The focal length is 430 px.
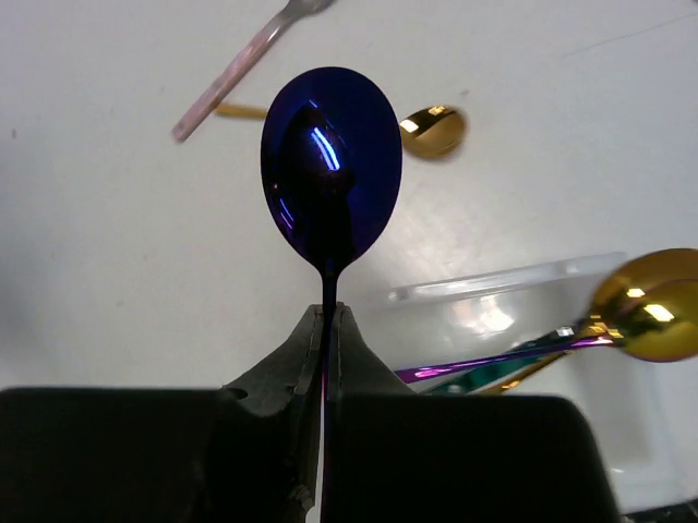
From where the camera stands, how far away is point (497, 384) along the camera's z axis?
0.267m

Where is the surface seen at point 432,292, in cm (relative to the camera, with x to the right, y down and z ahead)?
(6.2, 1.8, 31.9)

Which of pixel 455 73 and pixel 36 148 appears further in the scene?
pixel 36 148

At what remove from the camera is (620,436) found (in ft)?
0.933

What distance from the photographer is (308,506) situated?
0.075 m

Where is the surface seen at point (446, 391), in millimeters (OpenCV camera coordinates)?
(64, 81, 279)

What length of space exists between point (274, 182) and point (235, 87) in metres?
0.288

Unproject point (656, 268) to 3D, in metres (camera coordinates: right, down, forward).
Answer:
(0.158, 0.000, 0.218)

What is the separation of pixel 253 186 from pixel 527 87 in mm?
228

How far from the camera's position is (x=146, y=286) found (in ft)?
1.175

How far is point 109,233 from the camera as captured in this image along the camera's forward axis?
369 millimetres

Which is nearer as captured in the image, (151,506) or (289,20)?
(151,506)

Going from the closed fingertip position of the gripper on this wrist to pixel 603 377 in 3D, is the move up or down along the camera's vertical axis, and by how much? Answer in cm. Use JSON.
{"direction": "down", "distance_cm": 5.9}

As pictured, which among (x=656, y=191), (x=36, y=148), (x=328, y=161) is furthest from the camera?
(x=36, y=148)

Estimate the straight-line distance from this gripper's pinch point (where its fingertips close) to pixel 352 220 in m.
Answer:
0.041

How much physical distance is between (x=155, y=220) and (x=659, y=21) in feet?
1.384

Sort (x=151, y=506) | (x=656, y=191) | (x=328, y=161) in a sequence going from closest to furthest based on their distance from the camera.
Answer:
(x=151, y=506) → (x=328, y=161) → (x=656, y=191)

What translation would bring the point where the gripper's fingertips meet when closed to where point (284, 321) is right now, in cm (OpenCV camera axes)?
(-4.5, 2.6, 18.6)

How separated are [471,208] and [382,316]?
0.105m

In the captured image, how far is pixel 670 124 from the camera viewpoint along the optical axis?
0.997 ft

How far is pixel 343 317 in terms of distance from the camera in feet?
0.419

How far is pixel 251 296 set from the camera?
0.342 meters

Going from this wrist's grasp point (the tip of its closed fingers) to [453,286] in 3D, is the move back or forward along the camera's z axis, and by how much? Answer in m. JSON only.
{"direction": "forward", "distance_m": 0.168}

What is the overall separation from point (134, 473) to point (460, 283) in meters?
0.303

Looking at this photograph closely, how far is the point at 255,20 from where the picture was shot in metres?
0.366

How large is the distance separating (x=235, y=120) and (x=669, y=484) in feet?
1.342

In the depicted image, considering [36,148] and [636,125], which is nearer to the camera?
[636,125]
